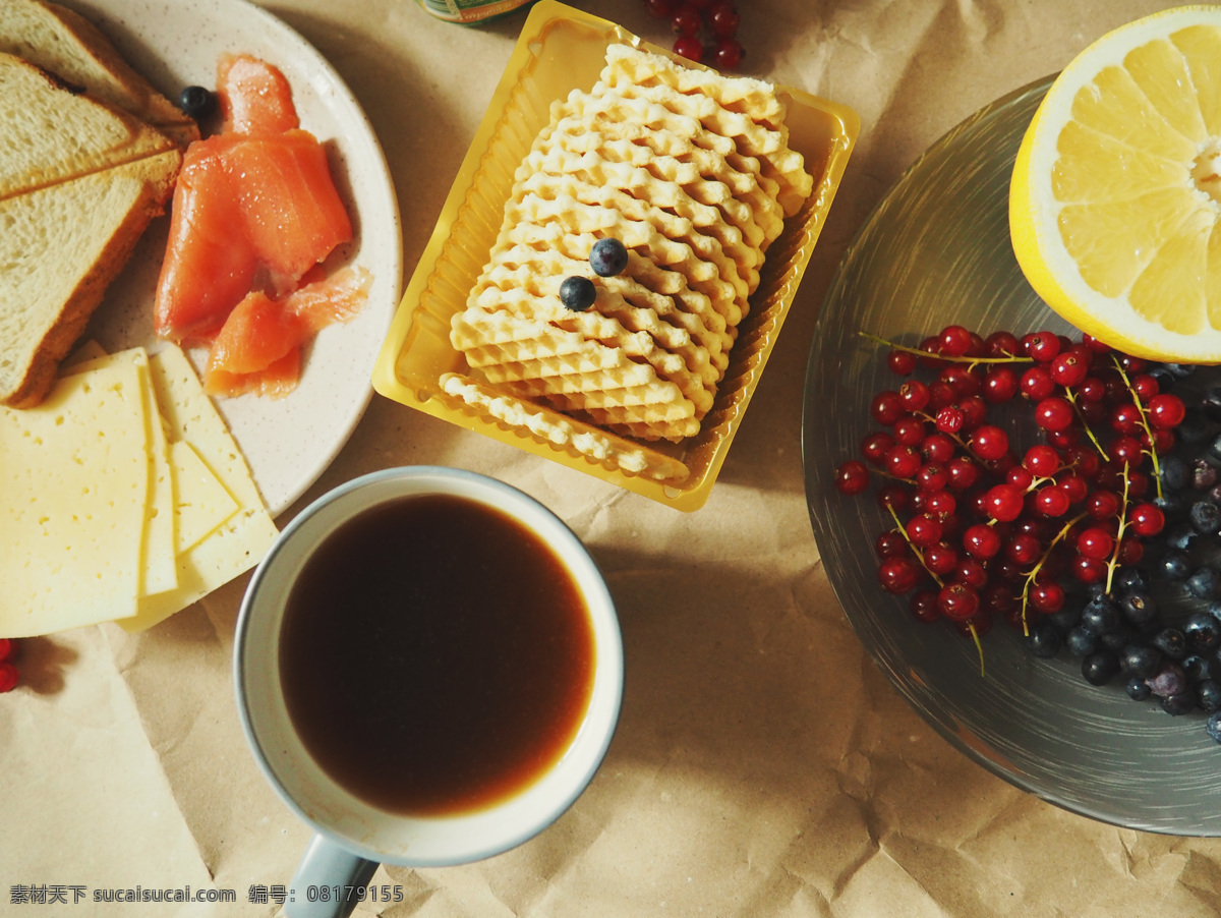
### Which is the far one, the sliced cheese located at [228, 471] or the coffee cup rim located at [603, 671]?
sliced cheese

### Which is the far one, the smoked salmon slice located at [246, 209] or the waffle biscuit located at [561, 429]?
smoked salmon slice

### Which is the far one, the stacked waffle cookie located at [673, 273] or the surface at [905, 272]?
surface at [905, 272]

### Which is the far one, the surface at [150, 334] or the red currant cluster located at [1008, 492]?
surface at [150, 334]

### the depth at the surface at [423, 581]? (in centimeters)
22.7

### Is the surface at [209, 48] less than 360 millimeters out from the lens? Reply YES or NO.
YES

